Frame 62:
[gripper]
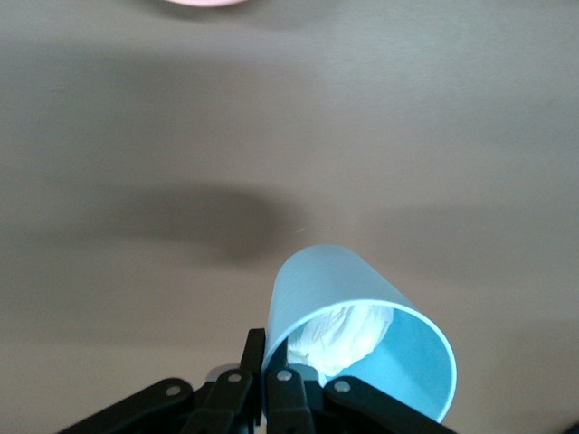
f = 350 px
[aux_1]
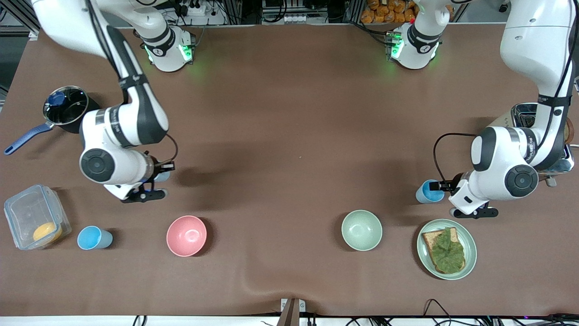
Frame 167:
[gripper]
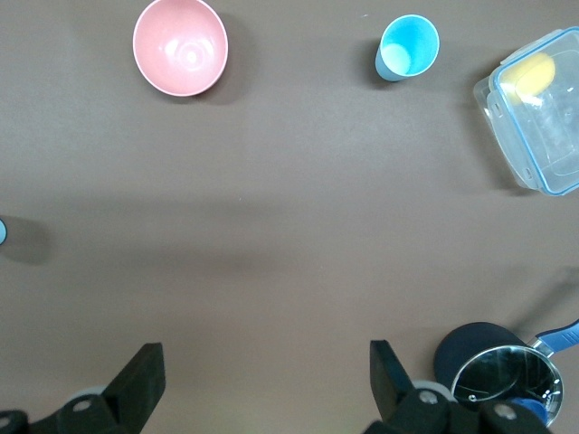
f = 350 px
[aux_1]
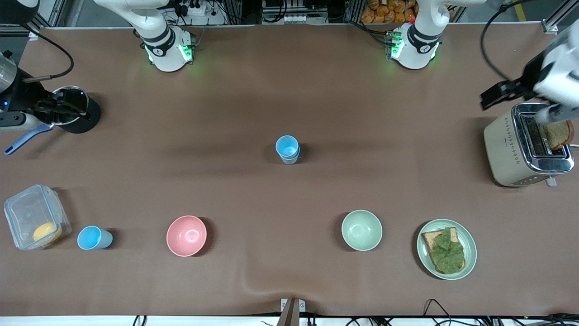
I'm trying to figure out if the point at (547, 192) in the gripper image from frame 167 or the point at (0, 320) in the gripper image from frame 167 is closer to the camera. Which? The point at (547, 192) in the gripper image from frame 167.
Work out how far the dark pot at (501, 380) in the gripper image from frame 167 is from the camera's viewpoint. Approx. 0.571 meters.
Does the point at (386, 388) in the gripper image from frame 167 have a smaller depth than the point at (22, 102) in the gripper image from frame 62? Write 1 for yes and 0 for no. 1
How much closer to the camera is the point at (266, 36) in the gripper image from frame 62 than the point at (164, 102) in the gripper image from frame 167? 0.314 meters.
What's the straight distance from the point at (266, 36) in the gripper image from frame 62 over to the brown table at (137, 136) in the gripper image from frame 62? Approx. 0.122 meters.
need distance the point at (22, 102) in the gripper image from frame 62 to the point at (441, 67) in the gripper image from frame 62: Approx. 0.307 meters.
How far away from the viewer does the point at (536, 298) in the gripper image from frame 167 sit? Approx. 0.593 meters.
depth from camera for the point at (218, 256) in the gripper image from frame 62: Approx. 0.312 meters.
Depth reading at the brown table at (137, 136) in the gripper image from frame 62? Approx. 0.267 meters.
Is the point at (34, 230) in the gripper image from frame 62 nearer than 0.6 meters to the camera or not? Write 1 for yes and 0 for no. 1
